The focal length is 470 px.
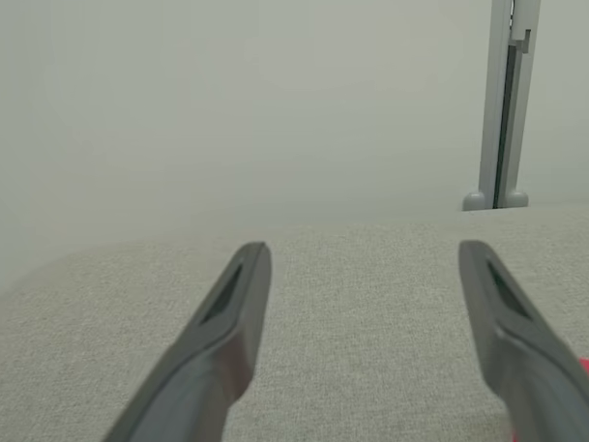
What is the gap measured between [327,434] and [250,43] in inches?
23.47

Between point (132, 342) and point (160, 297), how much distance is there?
0.055 meters

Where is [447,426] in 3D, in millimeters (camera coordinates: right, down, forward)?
(81, 110, 242)

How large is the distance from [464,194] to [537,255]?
0.441m

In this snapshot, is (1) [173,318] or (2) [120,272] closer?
(1) [173,318]

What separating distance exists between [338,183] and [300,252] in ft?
1.268

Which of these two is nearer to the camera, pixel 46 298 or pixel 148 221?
pixel 46 298

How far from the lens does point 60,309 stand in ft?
1.360

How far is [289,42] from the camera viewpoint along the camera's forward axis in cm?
70.4

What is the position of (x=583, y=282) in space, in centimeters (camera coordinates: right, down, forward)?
(21.6, 4.7, 32.4)

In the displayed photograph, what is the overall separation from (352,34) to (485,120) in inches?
9.92

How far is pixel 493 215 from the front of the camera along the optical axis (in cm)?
45.5

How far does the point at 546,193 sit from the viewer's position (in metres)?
0.764

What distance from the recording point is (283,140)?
2.536ft

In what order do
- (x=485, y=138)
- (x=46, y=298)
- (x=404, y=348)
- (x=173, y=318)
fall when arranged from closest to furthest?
(x=404, y=348)
(x=173, y=318)
(x=46, y=298)
(x=485, y=138)

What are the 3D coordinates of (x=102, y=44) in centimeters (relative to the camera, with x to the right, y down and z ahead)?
(-27.2, -25.3, 72.8)

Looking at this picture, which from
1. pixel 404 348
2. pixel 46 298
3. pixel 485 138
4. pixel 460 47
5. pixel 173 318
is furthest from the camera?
pixel 485 138

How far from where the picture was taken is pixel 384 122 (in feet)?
2.447

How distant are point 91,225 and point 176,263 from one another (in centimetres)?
47.9

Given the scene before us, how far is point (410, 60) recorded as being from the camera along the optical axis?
699 millimetres

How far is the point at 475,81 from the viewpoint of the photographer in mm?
705

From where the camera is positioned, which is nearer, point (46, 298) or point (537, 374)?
point (537, 374)

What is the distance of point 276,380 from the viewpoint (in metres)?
0.291
